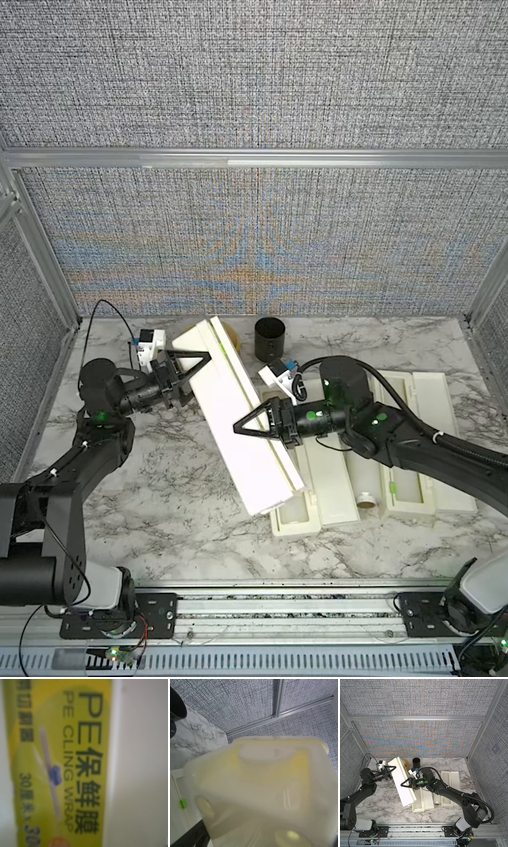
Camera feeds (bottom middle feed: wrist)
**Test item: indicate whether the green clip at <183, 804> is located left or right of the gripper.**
It's left for the green clip at <183, 804>.

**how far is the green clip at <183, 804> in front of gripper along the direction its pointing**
Estimated 3.6 in.

